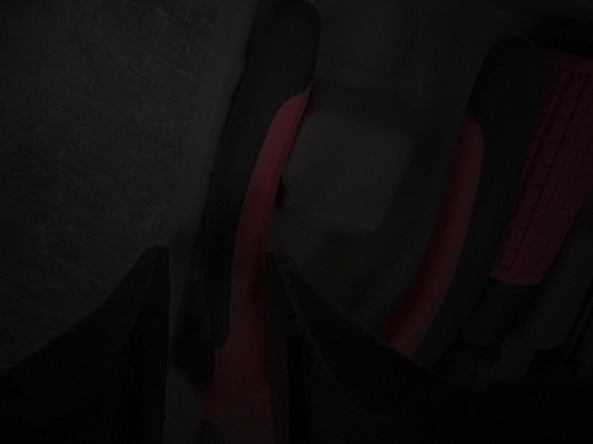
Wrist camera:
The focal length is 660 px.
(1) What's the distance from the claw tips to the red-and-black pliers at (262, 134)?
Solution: Measured from the fingertips, the red-and-black pliers at (262, 134) is 3.2 cm away.
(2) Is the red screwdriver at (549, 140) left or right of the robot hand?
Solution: The red screwdriver at (549, 140) is positioned to the gripper's right.
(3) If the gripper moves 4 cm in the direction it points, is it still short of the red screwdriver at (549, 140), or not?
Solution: no
